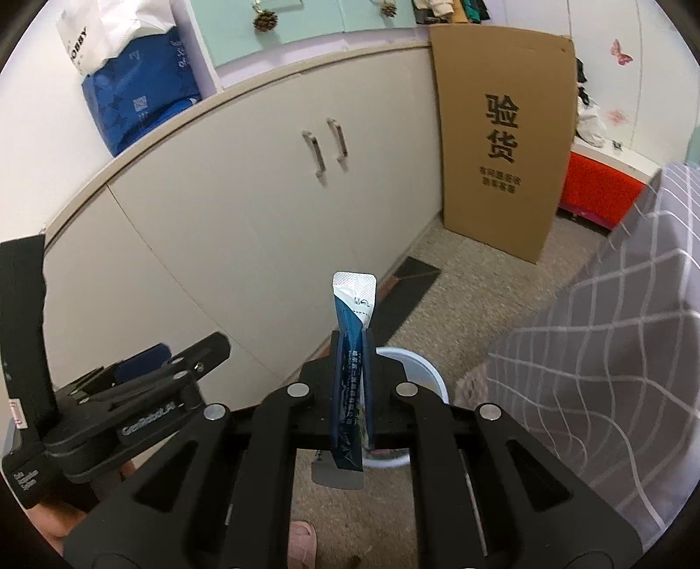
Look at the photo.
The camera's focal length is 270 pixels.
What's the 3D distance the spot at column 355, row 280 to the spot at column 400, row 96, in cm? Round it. 68
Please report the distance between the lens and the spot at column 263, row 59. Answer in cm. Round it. 41
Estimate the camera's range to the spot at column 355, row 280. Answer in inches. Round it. 5
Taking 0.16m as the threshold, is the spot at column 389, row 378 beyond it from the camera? No.
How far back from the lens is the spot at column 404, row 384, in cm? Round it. 8
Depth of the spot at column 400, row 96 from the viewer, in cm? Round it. 61
